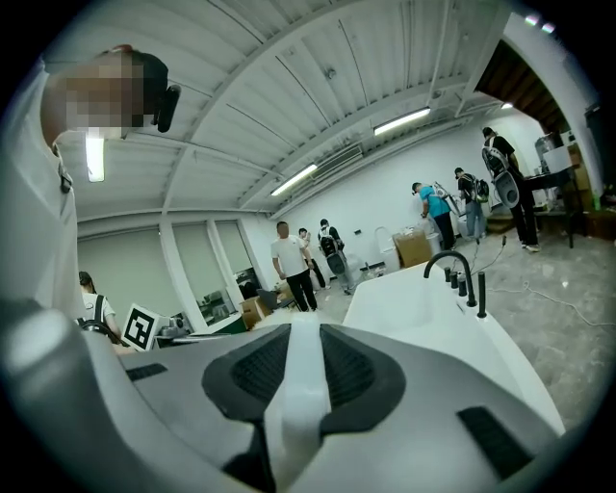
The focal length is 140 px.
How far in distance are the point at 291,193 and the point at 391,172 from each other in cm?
263.8

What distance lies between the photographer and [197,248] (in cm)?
246.1

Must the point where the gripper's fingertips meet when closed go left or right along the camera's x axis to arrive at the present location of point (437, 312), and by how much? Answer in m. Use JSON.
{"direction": "right", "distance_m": 0.982}

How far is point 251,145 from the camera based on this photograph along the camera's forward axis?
1.84m

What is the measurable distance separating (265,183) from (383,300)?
2.84 metres

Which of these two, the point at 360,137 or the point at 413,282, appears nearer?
the point at 413,282

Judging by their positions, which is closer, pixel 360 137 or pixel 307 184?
pixel 360 137

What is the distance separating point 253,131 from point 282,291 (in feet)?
9.55

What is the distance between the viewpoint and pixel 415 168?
106.66 inches

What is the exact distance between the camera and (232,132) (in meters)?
1.46

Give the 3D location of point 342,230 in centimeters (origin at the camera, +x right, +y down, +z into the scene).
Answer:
(92.2, -64.1, 380.7)

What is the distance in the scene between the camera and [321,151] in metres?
2.63

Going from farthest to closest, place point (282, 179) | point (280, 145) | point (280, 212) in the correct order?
point (280, 212)
point (282, 179)
point (280, 145)

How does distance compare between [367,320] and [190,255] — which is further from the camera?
[190,255]

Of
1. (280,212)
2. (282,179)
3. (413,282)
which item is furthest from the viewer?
(280,212)

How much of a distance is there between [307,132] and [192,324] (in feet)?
12.06

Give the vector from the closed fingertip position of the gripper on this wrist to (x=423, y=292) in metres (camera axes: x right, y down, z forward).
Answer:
(1.005, 0.269, 0.933)

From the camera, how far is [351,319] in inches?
36.63

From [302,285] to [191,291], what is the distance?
189.9 cm

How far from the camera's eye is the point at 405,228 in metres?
2.82

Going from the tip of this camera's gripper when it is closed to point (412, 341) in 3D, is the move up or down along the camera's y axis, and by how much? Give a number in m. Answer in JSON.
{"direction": "down", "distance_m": 0.617}

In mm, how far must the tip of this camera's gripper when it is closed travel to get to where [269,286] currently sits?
3594

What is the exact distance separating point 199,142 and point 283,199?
2902mm

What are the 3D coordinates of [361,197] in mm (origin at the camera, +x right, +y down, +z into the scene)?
(1360, -1437, 3431)

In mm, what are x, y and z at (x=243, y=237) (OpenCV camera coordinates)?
(-1608, -431, 3447)

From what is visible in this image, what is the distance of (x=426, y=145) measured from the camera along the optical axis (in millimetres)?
2436

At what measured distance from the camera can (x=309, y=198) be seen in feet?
13.24
